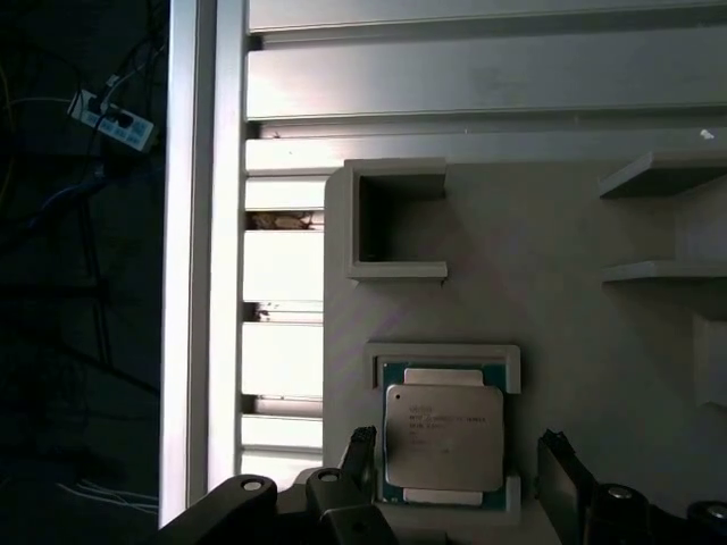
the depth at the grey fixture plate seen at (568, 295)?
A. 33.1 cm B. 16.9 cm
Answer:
B
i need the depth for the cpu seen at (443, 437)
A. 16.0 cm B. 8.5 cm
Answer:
A
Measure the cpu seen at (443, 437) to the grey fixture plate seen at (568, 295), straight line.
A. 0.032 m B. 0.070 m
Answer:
B
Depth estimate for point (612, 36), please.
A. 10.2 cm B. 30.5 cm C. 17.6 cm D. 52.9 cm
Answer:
C
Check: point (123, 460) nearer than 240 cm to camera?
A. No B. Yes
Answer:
B
